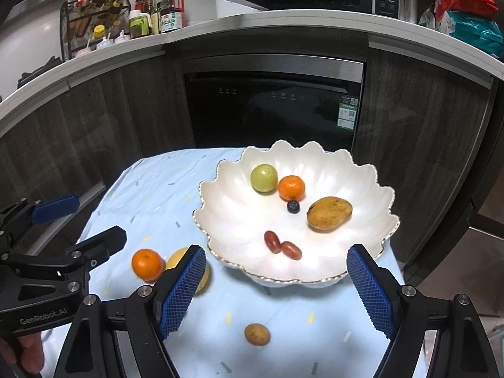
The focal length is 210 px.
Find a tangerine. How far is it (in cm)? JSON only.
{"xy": [291, 188], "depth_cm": 34.8}
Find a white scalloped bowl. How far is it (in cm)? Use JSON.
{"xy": [235, 216], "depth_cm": 33.2}
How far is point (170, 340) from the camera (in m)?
0.183
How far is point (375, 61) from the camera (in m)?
0.376
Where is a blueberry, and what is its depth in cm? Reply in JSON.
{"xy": [293, 207], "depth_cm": 33.9}
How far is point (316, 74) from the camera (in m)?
0.459
